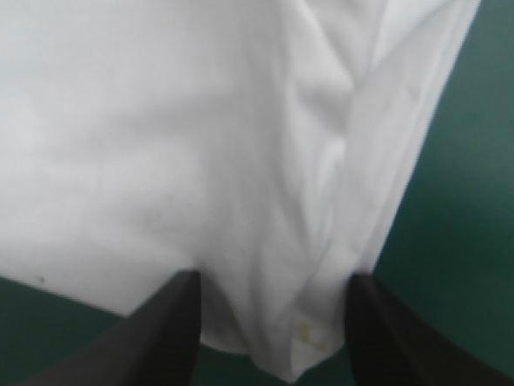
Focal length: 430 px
[request] how far ahead along the gripper direction is the cloth seen at (x=235, y=139)
(in inches) Digits only.
[reply] 0.3
[request] does the tool need to go right to center on the cloth seen at (x=235, y=139)
(yes/no)
[reply] no
